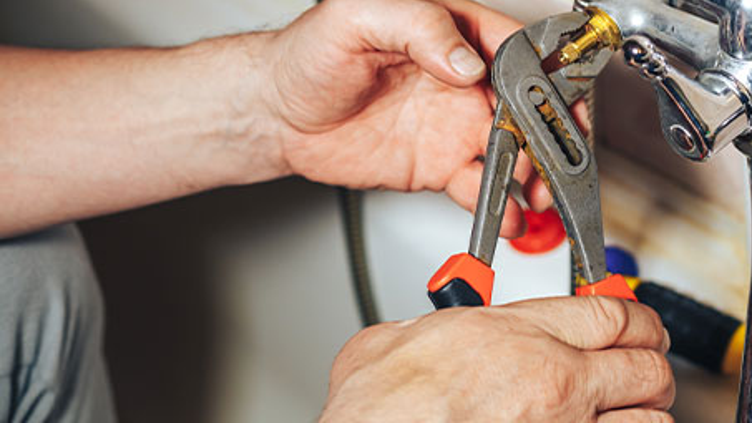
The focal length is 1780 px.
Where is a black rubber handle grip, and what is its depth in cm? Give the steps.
Position in the image: (691, 325)
Endpoints: (641, 282), (724, 354)
Size in pixels = sqrt((724 - 641)**2 + (354 - 282)**2) = 110 px
Physical size ~ 6.5 cm
Distance = focal length * physical size / size in pixels = 1780 * 6.5 / 110 = 105.2 cm
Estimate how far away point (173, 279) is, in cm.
139.8
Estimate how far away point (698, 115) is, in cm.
78.2
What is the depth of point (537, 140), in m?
0.827
